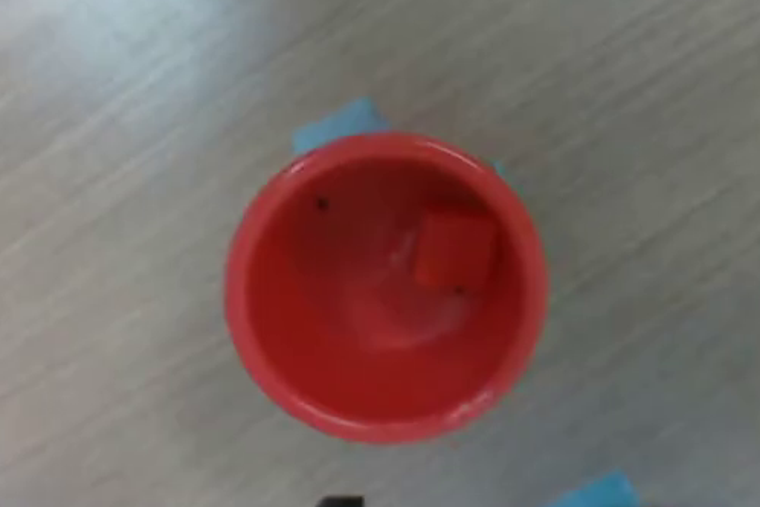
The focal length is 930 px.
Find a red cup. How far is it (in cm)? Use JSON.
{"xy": [386, 286], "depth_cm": 34.5}
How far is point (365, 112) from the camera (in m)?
0.34
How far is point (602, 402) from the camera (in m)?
0.36
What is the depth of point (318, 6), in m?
0.33
